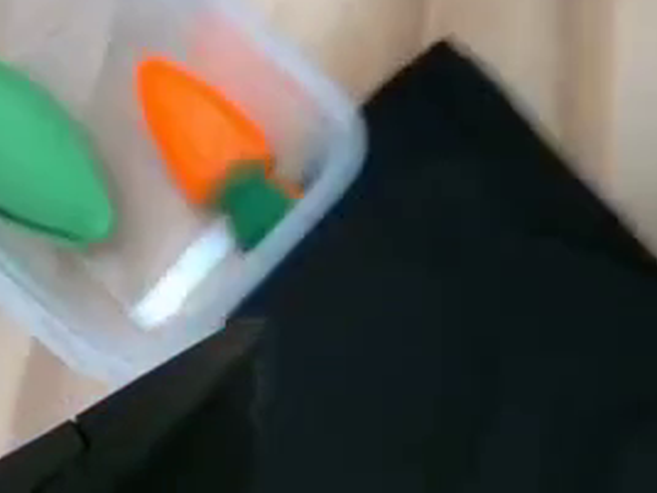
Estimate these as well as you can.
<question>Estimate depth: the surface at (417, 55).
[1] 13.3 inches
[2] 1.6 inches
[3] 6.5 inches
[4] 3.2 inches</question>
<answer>1</answer>
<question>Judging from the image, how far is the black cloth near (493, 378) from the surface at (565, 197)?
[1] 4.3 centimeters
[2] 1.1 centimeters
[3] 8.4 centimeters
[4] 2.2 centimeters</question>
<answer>3</answer>
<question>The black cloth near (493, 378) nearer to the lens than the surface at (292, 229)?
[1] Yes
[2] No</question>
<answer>2</answer>
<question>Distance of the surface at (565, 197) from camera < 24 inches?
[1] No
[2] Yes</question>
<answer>2</answer>
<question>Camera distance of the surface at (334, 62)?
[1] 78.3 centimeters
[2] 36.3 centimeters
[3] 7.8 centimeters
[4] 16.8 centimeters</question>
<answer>2</answer>
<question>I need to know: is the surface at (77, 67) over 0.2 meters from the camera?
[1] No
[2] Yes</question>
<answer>2</answer>
